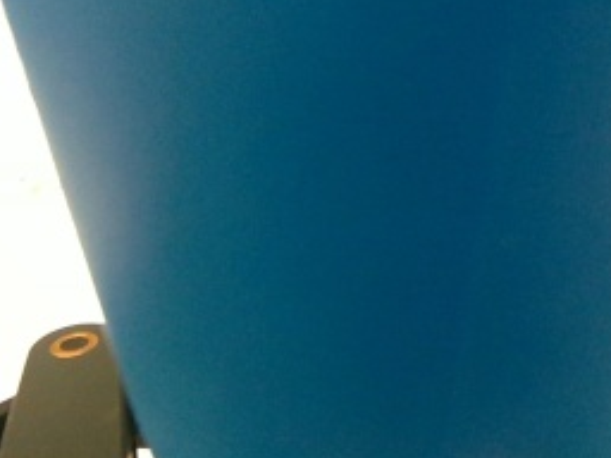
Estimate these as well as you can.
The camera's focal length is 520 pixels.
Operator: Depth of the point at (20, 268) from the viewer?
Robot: 17.6 centimeters
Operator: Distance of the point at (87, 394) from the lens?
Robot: 7.2 centimeters
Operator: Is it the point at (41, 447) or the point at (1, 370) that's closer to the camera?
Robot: the point at (41, 447)
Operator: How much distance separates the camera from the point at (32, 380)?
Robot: 7.4 centimeters
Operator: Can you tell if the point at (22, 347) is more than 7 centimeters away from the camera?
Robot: yep
